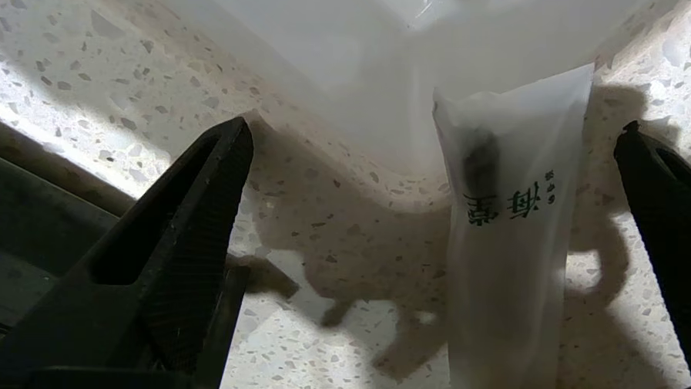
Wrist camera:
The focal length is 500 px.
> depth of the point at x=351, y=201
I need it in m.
0.142
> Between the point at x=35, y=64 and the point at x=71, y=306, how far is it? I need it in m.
0.081
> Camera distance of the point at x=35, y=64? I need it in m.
0.128
